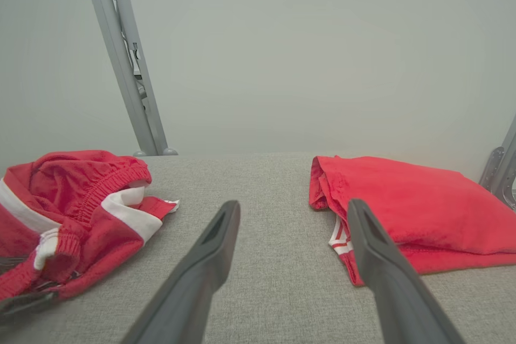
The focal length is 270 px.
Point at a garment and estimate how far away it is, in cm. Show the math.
Location: (52, 200)
Opposite edges: (49, 154), (66, 299)
Span in pixels = sqrt((66 - 49)^2 + (299 - 154)^2) = 146 px
Actual span ≈ 11.2 cm
Depth = focal length * actual span / span in pixels = 270 * 11.2 / 146 = 20.7 cm
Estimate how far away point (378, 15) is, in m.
0.575
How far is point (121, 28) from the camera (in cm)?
57.2
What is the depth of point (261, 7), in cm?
56.1
